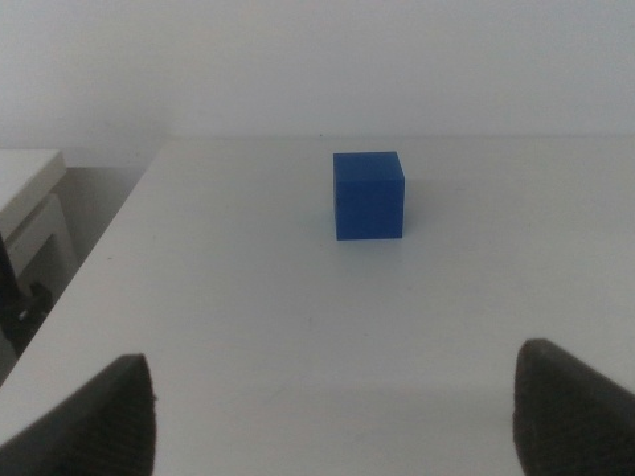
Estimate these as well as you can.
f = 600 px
<question>Which piece, right or left, would the blue cube at <368, 171> land in if the picture were sliced top to bottom at a point between the dark stand pole at <21, 310> and the blue cube at <368, 171>?</question>
<answer>right</answer>
<question>Would 'it's to the left of the dark stand pole at <21, 310>' be a correct hint for locating the blue cube at <368, 171> in this photo?</question>
<answer>no</answer>
